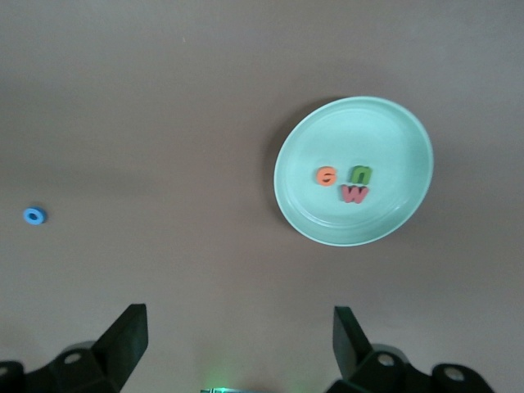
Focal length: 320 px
Along the camera's viewing axis, the blue plate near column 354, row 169 is 41 centimetres out.
In the left-right direction, the blue plate is displaced from the claw by 13 centimetres to the right.
